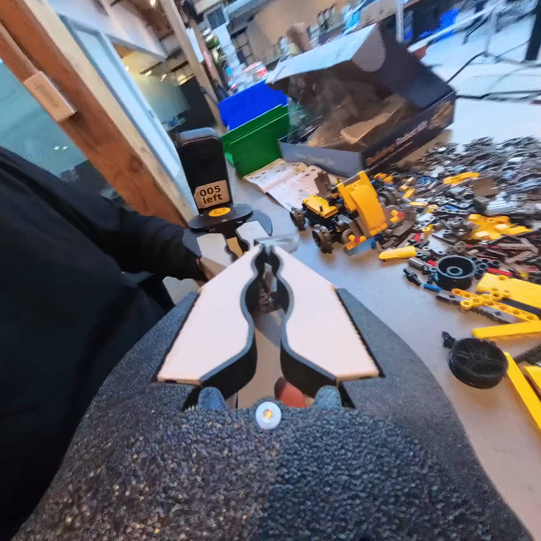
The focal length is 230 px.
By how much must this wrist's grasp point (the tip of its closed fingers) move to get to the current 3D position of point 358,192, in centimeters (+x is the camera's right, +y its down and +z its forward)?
(10.9, -8.3, 12.9)

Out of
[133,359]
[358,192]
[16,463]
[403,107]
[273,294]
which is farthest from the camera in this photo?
[403,107]

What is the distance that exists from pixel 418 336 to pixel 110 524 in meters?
0.234

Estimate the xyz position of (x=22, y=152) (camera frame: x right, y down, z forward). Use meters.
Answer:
(-3.319, -1.585, 3.036)

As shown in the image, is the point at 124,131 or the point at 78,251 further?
the point at 124,131

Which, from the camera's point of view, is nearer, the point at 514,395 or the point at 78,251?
the point at 514,395

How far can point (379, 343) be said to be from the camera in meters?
0.074

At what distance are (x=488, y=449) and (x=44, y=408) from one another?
0.340 metres

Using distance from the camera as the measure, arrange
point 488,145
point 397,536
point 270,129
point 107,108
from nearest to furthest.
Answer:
1. point 397,536
2. point 488,145
3. point 270,129
4. point 107,108

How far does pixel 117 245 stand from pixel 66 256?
126mm

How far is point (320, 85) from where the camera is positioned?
49.9 cm

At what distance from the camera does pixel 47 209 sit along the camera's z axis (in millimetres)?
290

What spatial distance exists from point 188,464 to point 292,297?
6.1cm

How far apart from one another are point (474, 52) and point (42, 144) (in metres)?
5.677

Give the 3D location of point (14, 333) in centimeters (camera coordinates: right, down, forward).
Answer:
(-22.8, 5.6, 20.2)

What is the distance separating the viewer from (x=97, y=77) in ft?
2.787

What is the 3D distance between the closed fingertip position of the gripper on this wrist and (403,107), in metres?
0.435

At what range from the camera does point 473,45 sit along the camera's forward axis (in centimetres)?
288.2

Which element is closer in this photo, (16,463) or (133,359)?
(133,359)

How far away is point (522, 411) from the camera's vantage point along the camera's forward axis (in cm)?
15.0

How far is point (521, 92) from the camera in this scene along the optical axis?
1.442ft

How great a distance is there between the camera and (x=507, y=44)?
2.603m

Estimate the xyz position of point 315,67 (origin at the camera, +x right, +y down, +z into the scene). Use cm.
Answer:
(7.6, -34.7, 38.7)

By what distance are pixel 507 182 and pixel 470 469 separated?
1.263 ft

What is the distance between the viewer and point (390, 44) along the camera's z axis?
33.5cm

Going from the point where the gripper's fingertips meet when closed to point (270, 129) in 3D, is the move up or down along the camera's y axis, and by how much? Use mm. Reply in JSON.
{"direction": "up", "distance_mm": 388}

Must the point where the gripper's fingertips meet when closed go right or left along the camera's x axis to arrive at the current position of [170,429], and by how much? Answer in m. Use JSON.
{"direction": "left", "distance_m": 0.021}
